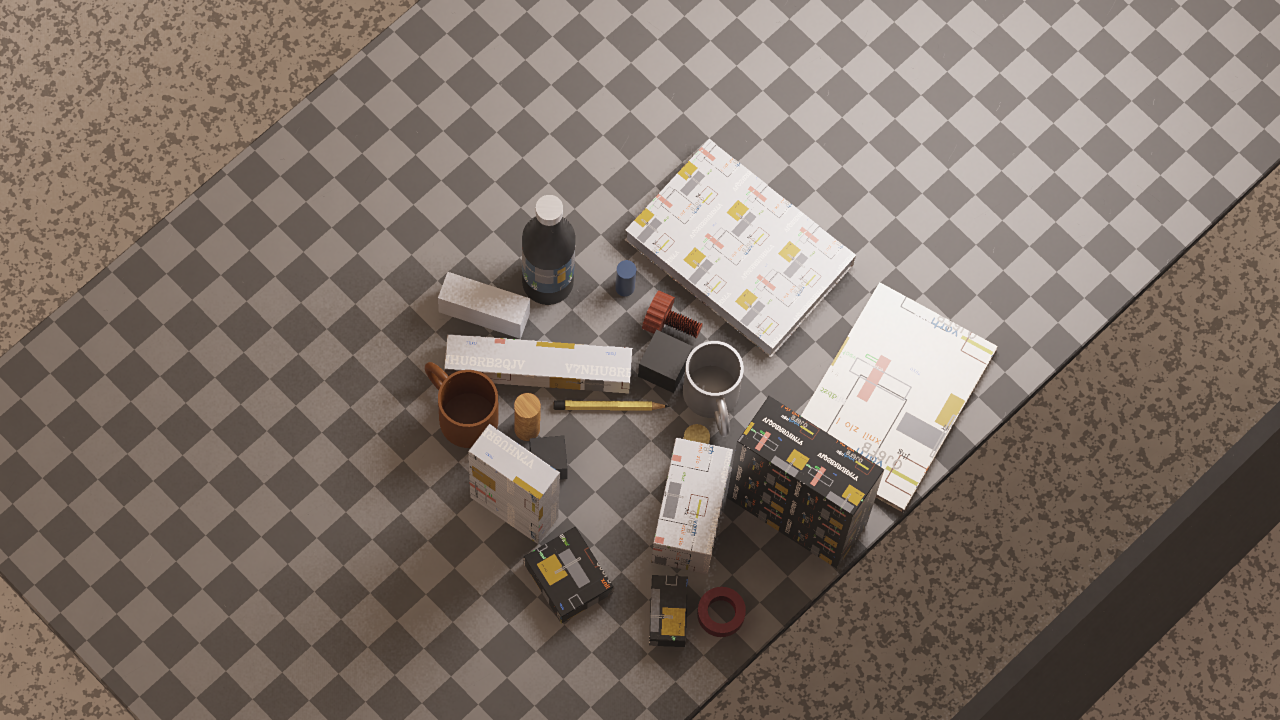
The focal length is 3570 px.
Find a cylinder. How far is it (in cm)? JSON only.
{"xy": [527, 416], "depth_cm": 399.8}
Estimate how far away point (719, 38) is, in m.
4.248
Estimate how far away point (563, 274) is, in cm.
405.2
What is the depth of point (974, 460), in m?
4.809
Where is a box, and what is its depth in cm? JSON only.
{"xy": [541, 363], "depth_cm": 406.7}
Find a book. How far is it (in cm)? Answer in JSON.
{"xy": [899, 388], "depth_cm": 409.7}
